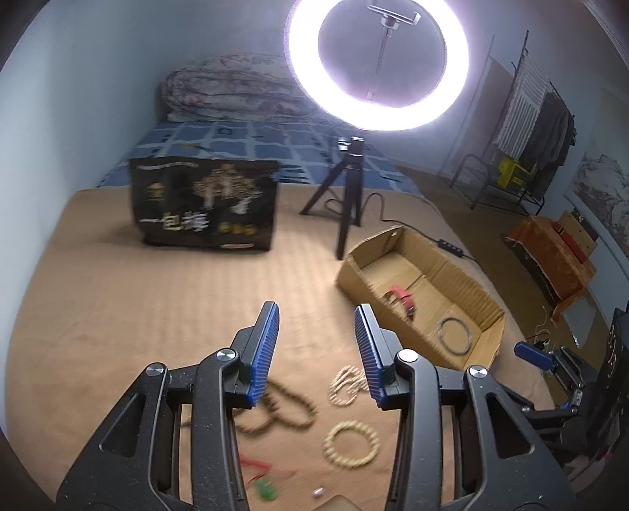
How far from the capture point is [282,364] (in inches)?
10.23

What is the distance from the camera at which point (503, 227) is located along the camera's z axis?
1.588 metres

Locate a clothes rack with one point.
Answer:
[523,149]

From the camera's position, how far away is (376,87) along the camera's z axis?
28.1 centimetres

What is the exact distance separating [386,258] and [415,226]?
182 millimetres

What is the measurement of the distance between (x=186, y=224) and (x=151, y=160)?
11.2cm

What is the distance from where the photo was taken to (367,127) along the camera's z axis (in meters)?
0.320

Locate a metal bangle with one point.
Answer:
(454, 336)

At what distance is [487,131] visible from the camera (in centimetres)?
168.7

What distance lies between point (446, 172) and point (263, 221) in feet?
7.265

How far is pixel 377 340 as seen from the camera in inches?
3.47

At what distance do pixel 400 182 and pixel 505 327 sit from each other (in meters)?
0.563

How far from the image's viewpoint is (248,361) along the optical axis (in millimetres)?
75

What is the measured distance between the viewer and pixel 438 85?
26.1 cm

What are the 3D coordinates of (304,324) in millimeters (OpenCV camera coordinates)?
(-15, 100, 307)

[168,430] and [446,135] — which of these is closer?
[168,430]

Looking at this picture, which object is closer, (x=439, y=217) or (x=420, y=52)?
(x=420, y=52)

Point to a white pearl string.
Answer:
[345,385]

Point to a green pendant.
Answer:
(263, 487)

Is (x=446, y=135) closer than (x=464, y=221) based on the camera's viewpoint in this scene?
No

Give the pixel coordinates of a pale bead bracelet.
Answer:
(350, 442)

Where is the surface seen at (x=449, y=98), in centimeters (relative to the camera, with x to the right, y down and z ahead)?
(20.0, -22.5, 27.2)

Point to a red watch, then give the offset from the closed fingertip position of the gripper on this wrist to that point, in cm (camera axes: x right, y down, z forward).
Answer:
(401, 298), offset (11.1, 3.0, 16.3)
